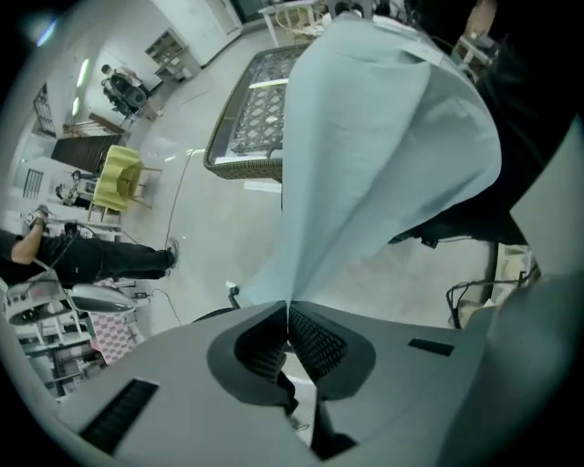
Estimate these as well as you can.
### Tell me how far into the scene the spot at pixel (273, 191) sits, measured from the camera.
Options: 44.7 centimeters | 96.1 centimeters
96.1 centimeters

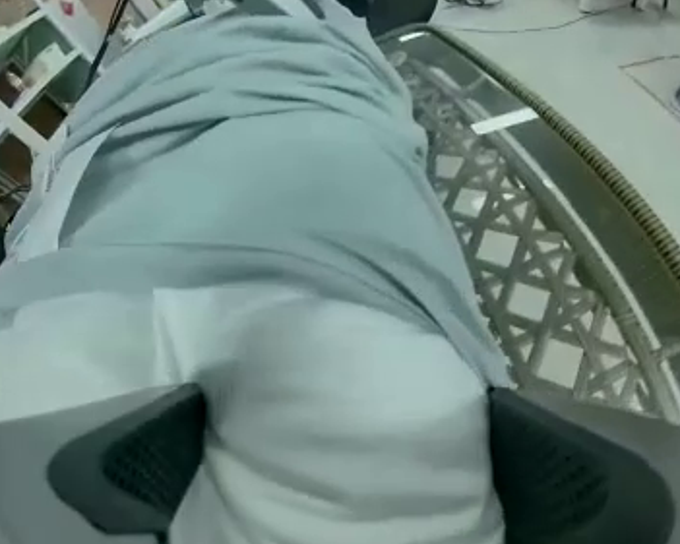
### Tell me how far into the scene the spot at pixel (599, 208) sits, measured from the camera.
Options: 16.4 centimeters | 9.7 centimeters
16.4 centimeters

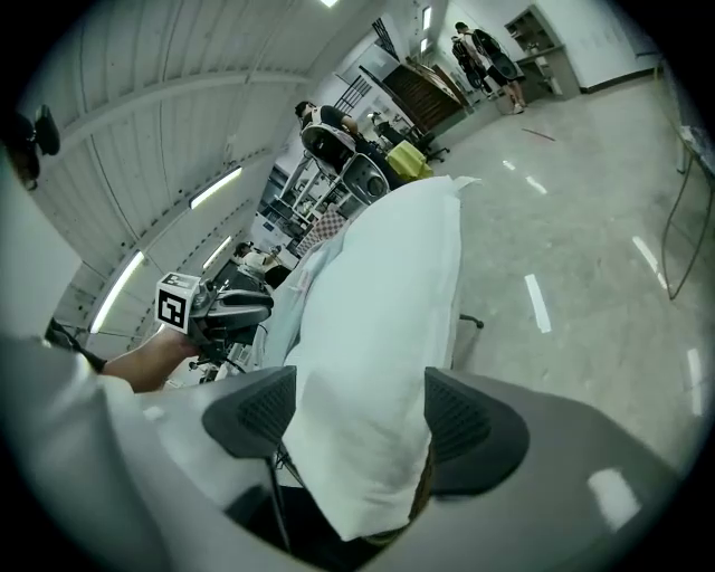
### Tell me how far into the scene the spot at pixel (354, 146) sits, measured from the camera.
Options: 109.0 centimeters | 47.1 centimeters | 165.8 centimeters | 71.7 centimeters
109.0 centimeters

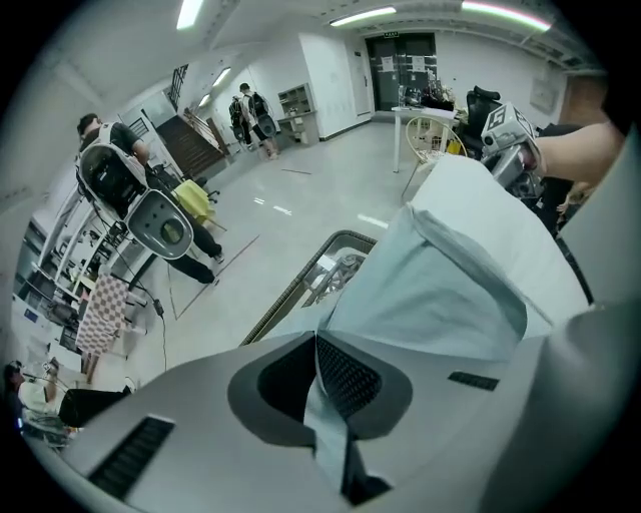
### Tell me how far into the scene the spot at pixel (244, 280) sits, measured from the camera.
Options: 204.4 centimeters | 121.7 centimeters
121.7 centimeters

